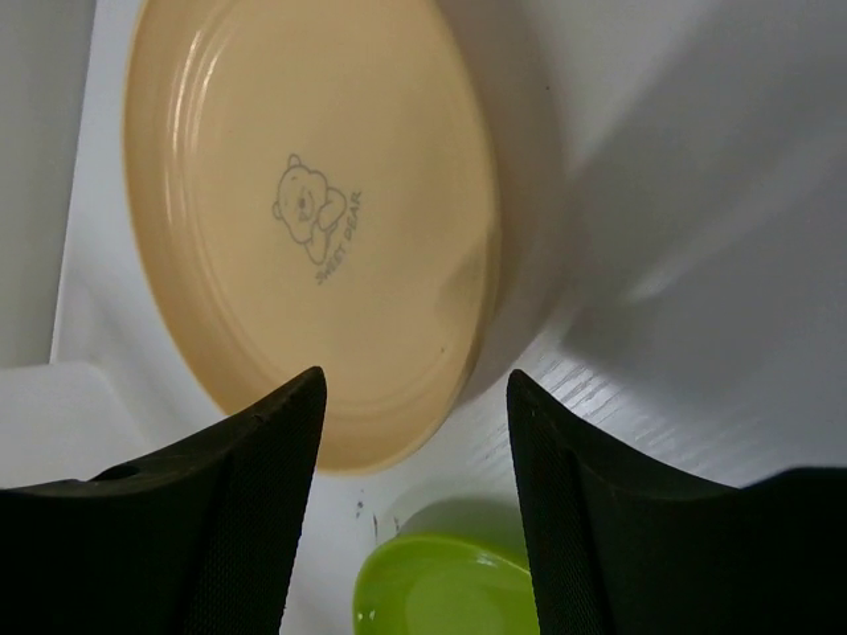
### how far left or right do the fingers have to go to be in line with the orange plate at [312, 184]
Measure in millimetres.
The lateral offset of the orange plate at [312, 184] from the gripper fingertips is 43 millimetres to the left.

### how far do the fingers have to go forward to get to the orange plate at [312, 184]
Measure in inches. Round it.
The along-axis distance from the fingertips to the orange plate at [312, 184] works out to 4 inches.

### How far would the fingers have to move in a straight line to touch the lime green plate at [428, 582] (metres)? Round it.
Measured from the fingertips, the lime green plate at [428, 582] is 0.11 metres away.

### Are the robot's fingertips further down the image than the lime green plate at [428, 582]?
No.

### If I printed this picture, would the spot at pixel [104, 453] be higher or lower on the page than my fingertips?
In the picture, the spot at pixel [104, 453] appears lower than the fingertips.

